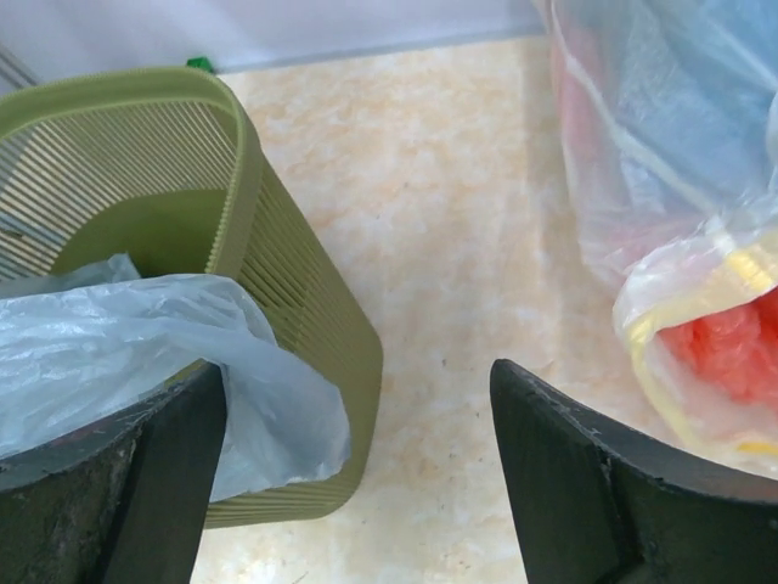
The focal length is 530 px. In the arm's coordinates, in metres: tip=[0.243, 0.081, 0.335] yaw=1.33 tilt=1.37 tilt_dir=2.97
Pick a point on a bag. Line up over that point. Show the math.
Bag: at (721, 94)
Where the gripper would land: (488, 502)
Offset right in the image ≈ 0.166 m
Offset up in the image ≈ 0.175 m
Image right, in the arm's axes = (cos(yaw), sin(yaw)) = (cos(1.33), sin(1.33)) = (0.238, 0.971)
Image up, in the arm's axes = (-sin(yaw), cos(yaw)) = (-0.971, 0.238)
Move = offset right × image right + offset up × image up = 0.166 × (0.238, 0.971) + 0.175 × (-0.971, 0.238) = (-0.130, 0.203) m
Goal = tip + move = (0.243, 0.081) + (-0.130, 0.203) = (0.113, 0.284) m
Length of the move = √((-0.130)² + 0.203²) = 0.241 m
Already lined up (within 0.02 m)? 0.241 ≥ 0.02, so no
